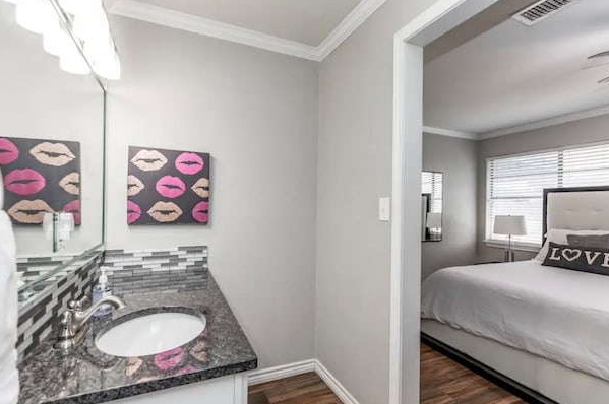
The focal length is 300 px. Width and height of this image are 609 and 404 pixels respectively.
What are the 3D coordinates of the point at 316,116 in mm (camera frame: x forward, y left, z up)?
(2407, -96, 676)

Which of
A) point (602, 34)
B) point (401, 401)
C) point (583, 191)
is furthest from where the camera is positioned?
point (583, 191)

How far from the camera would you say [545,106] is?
3.70 metres

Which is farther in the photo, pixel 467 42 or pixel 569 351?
pixel 467 42

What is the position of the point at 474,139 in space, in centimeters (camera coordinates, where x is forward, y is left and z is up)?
(510, -283, 104)

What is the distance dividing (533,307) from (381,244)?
1.42 m

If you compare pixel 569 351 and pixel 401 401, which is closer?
pixel 401 401

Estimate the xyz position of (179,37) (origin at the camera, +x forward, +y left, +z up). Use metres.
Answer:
(1.99, 0.82, 1.08)

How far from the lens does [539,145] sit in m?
4.32

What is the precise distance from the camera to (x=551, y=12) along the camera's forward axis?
184 centimetres

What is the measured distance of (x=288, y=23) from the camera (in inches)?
80.4

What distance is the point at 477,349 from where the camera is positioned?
2.51 m

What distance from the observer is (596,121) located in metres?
3.76

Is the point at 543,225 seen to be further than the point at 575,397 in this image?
Yes

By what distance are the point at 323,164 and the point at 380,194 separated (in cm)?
73

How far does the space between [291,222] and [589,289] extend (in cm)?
235

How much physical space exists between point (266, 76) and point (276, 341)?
77.1 inches

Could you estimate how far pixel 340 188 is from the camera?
2121 millimetres

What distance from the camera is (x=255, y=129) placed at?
2196mm

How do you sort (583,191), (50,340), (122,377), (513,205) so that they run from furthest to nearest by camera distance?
1. (513,205)
2. (583,191)
3. (50,340)
4. (122,377)

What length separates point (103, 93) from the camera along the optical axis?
1747mm

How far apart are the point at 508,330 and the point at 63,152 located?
2.94 meters

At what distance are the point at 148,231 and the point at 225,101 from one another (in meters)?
1.01
